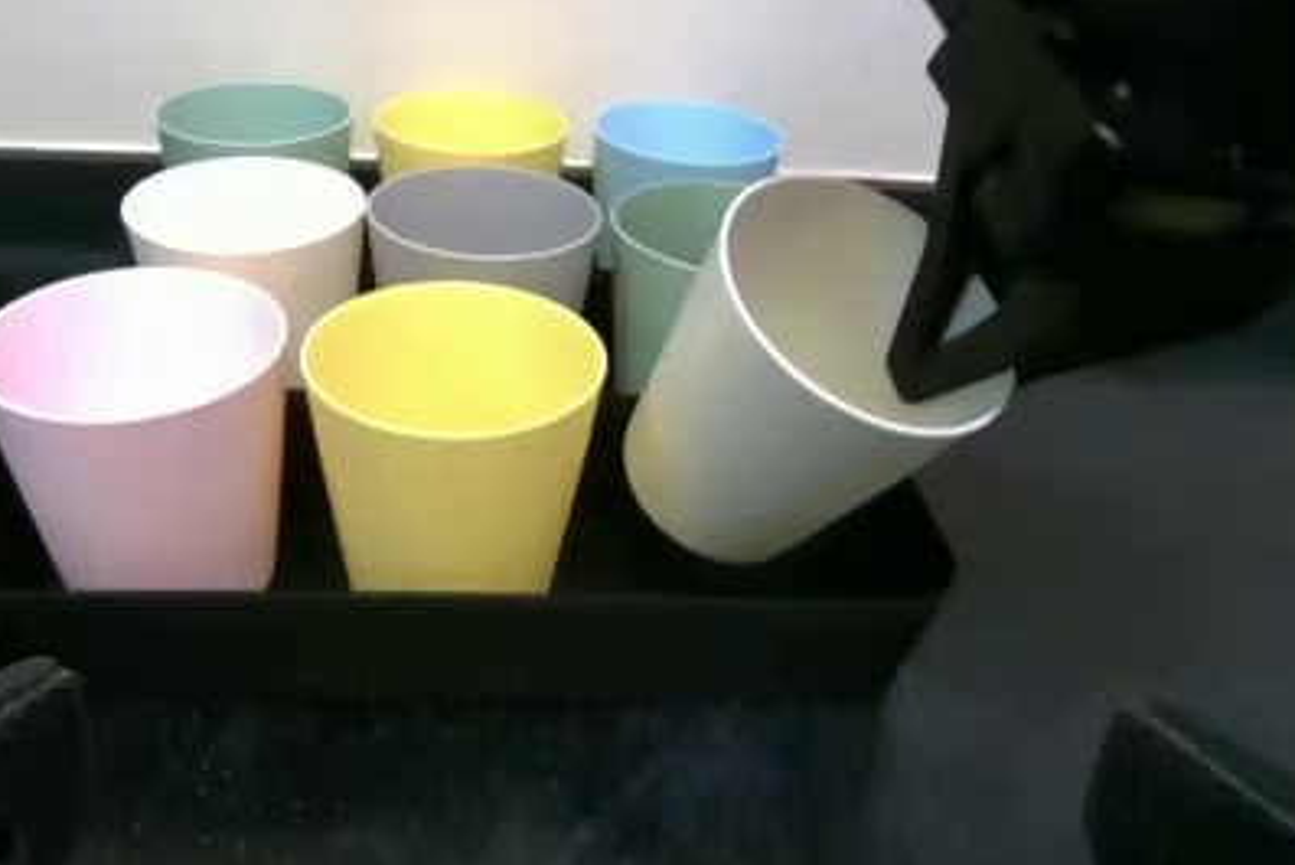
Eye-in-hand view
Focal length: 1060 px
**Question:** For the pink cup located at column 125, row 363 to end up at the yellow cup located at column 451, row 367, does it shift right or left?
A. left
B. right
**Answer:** B

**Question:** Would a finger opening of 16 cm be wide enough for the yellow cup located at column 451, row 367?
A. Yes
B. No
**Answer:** A

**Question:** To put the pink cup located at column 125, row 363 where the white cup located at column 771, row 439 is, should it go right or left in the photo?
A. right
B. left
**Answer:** A

